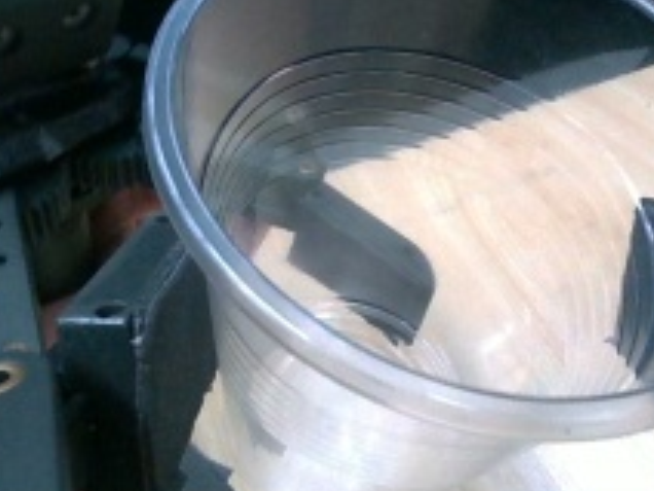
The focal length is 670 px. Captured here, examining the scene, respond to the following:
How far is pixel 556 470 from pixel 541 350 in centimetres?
20.2

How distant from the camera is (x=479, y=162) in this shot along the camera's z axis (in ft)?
0.41

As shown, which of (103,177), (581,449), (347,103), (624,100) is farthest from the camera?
(581,449)

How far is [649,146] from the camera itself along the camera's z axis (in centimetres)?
9.0

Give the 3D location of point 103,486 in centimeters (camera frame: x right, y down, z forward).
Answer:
(-2.5, 2.7, 7.8)

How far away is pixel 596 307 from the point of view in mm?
96

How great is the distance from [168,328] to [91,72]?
12.7 centimetres

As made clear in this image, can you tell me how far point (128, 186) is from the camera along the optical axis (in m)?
0.19

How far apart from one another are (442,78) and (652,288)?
5.0cm

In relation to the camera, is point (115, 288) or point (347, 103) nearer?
point (115, 288)

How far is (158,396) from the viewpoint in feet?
0.26

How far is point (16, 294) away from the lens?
13.5 cm

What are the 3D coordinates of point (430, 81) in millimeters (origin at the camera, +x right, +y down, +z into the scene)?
(18, -28, 115)

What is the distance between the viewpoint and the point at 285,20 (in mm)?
89

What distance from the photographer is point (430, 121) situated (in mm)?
123

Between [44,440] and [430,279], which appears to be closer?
[44,440]

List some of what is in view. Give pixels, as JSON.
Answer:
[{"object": "clear plastic cup", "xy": [448, 264]}]

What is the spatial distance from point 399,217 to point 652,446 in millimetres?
218
